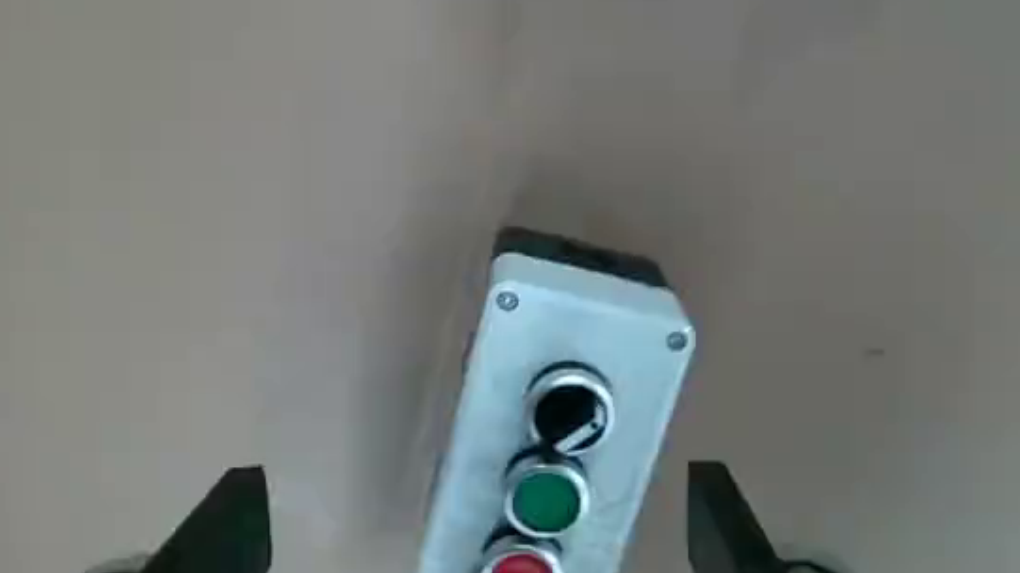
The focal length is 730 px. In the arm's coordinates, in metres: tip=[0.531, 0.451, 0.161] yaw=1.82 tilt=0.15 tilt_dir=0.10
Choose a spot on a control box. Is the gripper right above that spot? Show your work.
Control box: pixel (583, 342)
Where the gripper would land: (504, 316)
Offset right in the picture ≈ 0.026 m
Offset up in the picture ≈ -0.009 m
Picture right, in the arm's axes = (cos(yaw), sin(yaw)) = (cos(1.82), sin(1.82)) = (-0.247, 0.969)
Picture up, in the arm's axes = (-sin(yaw), cos(yaw)) = (-0.969, -0.247)
Move = offset right × picture right + offset up × picture up = 0.026 × (-0.247, 0.969) + (-0.009) × (-0.969, -0.247) = (0.002, 0.027) m
New position = tip + move = (0.531, 0.451) + (0.002, 0.027) = (0.533, 0.478) m
Distance to move = √(0.002² + 0.027²) = 0.027 m
Lined up (within 0.02 m)? 0.027 ≥ 0.02, so no
